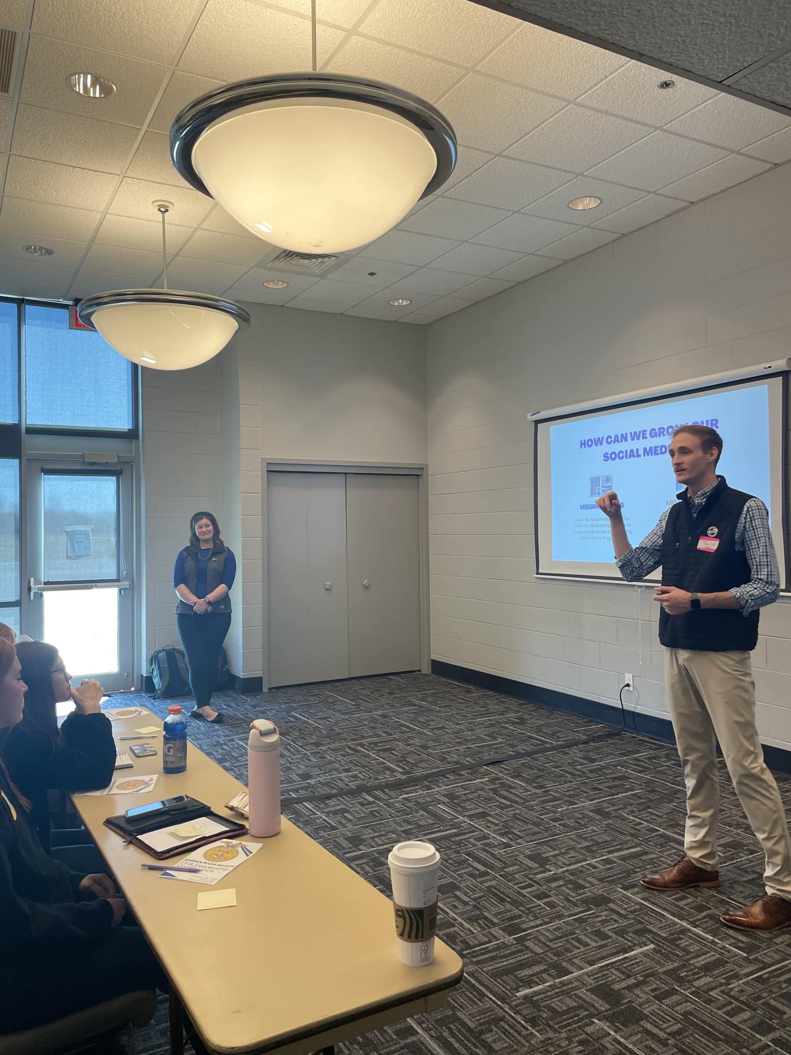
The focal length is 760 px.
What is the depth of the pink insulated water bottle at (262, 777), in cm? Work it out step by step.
Opposite edges: (263, 718), (265, 837)
Physical size across the view ≈ 28.3 cm
Apparent size = √((265 - 263)² + (837 - 718)²) = 119 px
Distance from the camera = focal length · physical size / apparent size = 760 · 28.3 / 119 = 180.7 cm
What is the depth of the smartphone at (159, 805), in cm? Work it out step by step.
Opposite edges: (125, 815), (187, 799)
Physical size across the view ≈ 16.6 cm
Apparent size = √((187 - 125)² + (815 - 799)²) = 64 px
Distance from the camera = focal length · physical size / apparent size = 760 · 16.6 / 64 = 197.1 cm
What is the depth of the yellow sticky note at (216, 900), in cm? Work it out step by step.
Opposite edges: (196, 902), (236, 897)
Physical size across the view ≈ 7.9 cm
Apparent size = √((236 - 196)² + (902 - 897)²) = 40 px
Distance from the camera = focal length · physical size / apparent size = 760 · 7.9 / 40 = 150.1 cm
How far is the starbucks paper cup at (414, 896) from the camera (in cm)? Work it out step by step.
Opposite edges: (414, 840), (414, 966)
Physical size across the view ≈ 20.9 cm
Apparent size = 966 - 840 = 126 px
Distance from the camera = focal length · physical size / apparent size = 760 · 20.9 / 126 = 126.1 cm
